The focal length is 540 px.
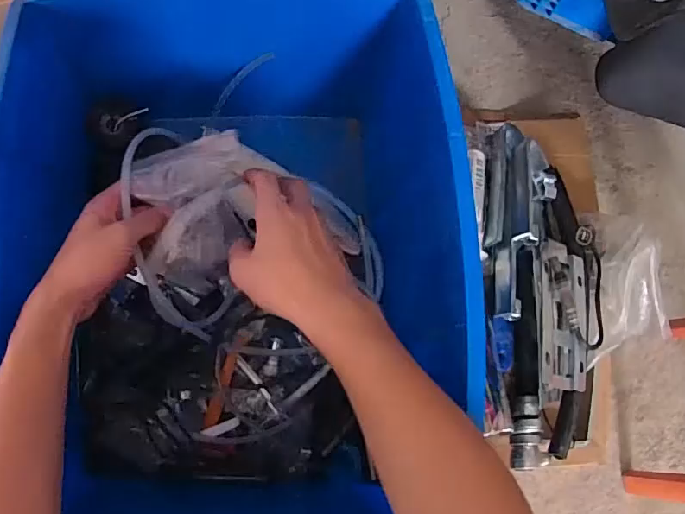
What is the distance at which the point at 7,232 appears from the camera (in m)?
0.406

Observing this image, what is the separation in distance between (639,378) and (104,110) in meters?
0.906

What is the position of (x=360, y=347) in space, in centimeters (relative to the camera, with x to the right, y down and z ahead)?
(1.3, 6.1, 36.1)

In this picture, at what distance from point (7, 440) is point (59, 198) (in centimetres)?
31.1

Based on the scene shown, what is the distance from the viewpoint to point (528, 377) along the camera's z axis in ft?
2.044

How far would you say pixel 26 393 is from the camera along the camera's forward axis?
328 mm

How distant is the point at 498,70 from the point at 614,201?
0.296 m

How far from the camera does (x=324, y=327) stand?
0.375 metres

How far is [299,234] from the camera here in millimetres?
412

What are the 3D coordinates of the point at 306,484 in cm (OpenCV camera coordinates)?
(-3.5, 27.5, 60.6)

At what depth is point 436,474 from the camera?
0.313 metres

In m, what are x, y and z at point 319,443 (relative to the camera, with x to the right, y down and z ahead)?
(-0.022, 0.223, 0.617)

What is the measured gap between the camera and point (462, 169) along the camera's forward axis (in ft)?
1.441

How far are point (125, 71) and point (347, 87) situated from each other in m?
0.278

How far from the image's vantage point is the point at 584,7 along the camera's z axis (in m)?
0.618

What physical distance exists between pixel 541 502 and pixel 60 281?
71.0 centimetres

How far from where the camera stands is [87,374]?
0.587 meters
